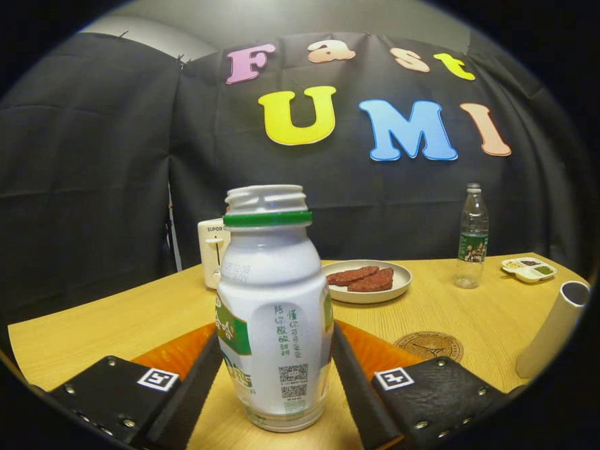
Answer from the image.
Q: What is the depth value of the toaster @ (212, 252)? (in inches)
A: 15.1 in.
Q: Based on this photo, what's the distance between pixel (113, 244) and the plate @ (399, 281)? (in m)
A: 0.891 m.
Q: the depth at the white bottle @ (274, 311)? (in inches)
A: 3.5 in.
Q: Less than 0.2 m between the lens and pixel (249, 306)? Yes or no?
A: Yes.
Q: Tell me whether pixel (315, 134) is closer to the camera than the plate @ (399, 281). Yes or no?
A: No.
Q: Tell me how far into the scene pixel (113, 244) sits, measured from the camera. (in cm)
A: 58.5 cm.
